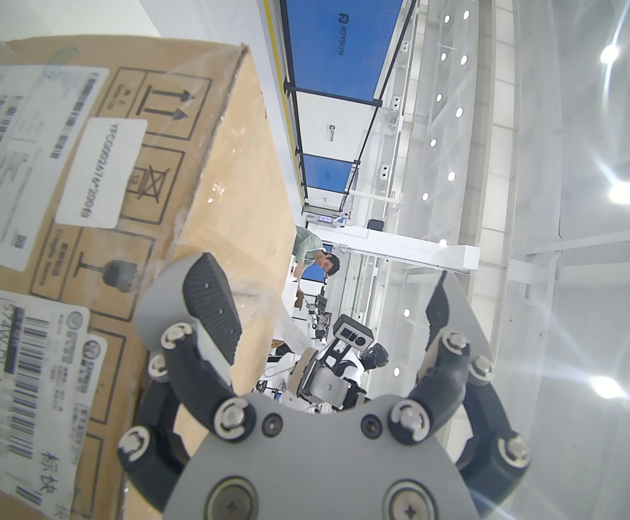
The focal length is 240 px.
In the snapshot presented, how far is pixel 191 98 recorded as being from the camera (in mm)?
99

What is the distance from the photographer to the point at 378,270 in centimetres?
689.2

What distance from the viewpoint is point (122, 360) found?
82 millimetres

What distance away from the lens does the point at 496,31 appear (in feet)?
14.645

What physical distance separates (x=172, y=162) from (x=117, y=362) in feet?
0.261

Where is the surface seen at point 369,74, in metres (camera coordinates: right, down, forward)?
(0.474, -1.861, 2.297)

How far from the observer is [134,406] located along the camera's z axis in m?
0.081

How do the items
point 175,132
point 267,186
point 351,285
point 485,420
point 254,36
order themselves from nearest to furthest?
1. point 485,420
2. point 175,132
3. point 267,186
4. point 254,36
5. point 351,285

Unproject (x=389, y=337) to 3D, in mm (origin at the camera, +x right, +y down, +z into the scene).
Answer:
(1870, 2152, 6467)

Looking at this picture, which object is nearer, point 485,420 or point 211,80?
point 485,420

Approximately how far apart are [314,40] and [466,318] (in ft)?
9.338

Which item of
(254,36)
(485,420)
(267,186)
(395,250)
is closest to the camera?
(485,420)

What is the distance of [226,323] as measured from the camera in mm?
100

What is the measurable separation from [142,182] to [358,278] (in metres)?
7.011

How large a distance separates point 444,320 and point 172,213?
117 millimetres

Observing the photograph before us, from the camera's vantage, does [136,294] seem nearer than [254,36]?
Yes

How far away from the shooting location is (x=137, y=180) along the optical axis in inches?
3.62

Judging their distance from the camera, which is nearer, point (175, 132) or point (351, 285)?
point (175, 132)

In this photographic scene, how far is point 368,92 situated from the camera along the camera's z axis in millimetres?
2517

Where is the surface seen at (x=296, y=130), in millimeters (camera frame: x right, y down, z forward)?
(-388, -1948, 3503)

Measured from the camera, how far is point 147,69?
0.101 metres

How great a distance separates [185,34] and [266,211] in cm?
148.7

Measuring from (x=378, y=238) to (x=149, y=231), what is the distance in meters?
5.947
